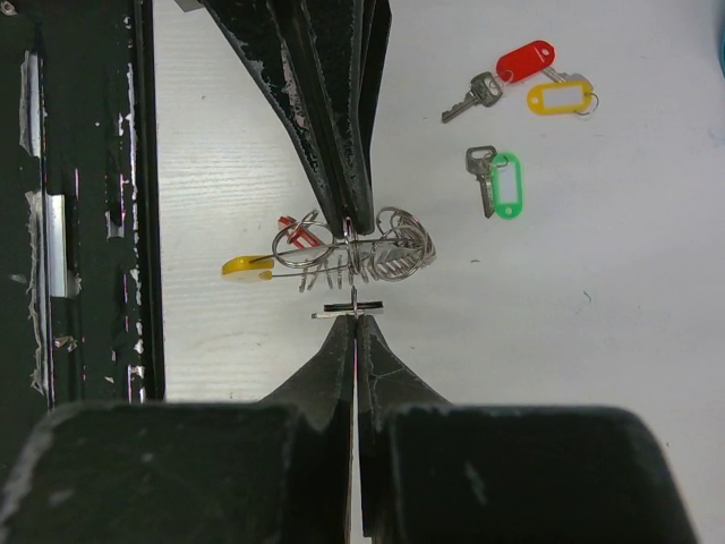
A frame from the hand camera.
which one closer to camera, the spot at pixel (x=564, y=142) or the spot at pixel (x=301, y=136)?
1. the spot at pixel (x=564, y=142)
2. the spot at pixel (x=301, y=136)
2. the spot at pixel (x=301, y=136)
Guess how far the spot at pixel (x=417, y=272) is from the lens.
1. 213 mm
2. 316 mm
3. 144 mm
2. 316 mm
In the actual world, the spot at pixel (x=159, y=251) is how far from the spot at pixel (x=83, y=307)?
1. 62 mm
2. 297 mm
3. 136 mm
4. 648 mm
1. 62 mm
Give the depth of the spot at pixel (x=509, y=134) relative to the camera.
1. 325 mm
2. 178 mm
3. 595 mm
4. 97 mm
1. 325 mm
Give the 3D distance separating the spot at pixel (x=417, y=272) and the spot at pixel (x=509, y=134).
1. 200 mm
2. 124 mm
2. 124 mm
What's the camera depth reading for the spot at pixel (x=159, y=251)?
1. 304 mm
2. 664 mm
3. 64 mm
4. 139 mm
1. 304 mm
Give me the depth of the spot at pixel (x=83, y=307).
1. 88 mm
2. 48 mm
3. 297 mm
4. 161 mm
3. 297 mm
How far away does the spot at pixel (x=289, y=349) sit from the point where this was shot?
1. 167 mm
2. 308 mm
2. 308 mm
